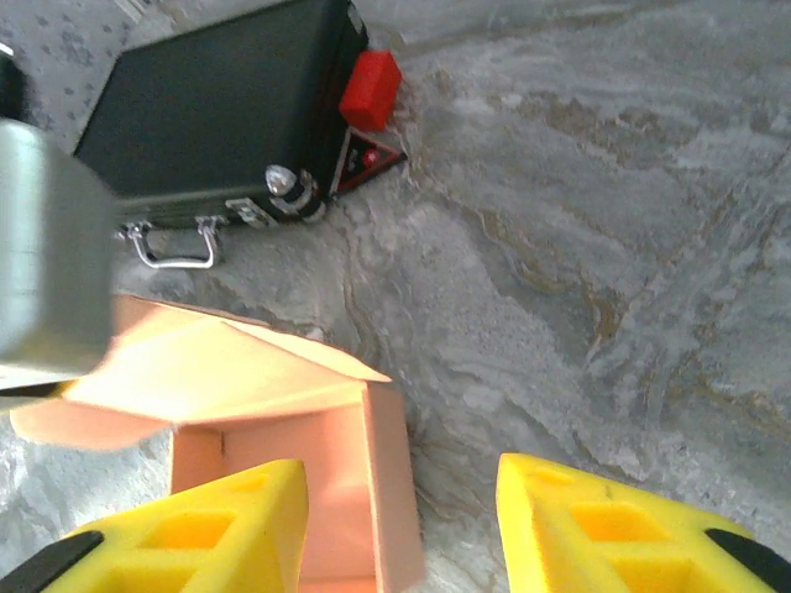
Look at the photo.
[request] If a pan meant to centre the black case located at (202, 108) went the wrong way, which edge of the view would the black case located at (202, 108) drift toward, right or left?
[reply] Left
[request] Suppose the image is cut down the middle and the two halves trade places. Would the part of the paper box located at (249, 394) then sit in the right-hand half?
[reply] Yes
